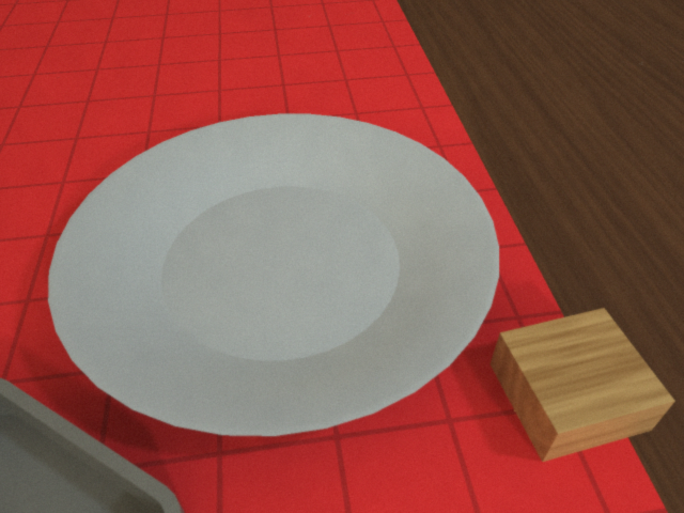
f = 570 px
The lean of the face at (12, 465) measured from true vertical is 90°.
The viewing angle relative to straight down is 44°.
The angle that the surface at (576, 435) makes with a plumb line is 0°.
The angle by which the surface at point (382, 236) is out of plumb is 90°.
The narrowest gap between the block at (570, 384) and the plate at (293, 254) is 0.3 inches.
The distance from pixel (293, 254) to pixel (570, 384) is 5.4 inches.
